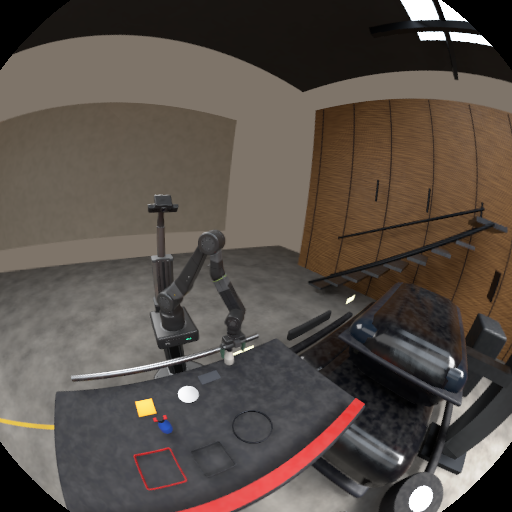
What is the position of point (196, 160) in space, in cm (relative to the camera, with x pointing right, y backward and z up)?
(-267.1, -754.1, 428.8)

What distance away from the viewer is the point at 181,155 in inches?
278.38

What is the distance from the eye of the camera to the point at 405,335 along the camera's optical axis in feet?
2.561

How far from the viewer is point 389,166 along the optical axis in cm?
296.7

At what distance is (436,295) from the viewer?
1.232 metres

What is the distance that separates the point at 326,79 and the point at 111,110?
7988 millimetres

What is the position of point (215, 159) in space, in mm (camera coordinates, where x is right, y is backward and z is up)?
(-1902, -8035, 4532)

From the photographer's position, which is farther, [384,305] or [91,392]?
[384,305]

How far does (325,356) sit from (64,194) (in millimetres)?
9295

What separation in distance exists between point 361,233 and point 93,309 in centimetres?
511.9

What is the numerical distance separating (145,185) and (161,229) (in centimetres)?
741.6

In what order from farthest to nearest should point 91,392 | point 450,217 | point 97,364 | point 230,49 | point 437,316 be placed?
1. point 230,49
2. point 450,217
3. point 97,364
4. point 437,316
5. point 91,392

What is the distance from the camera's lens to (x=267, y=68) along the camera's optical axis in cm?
349.7

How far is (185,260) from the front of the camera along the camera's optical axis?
4.781 metres

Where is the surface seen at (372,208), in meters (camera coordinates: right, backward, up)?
(2.495, -3.471, 1.017)

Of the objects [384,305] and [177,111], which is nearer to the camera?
[384,305]

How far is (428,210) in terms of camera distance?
7.647ft

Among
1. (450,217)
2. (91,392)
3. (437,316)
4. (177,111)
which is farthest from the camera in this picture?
(177,111)

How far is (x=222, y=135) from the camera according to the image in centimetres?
778.4

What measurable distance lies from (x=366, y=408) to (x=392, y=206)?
12.135ft

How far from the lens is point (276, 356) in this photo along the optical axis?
40.15 inches

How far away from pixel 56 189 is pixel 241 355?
901.7cm

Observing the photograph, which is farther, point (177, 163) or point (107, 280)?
point (177, 163)
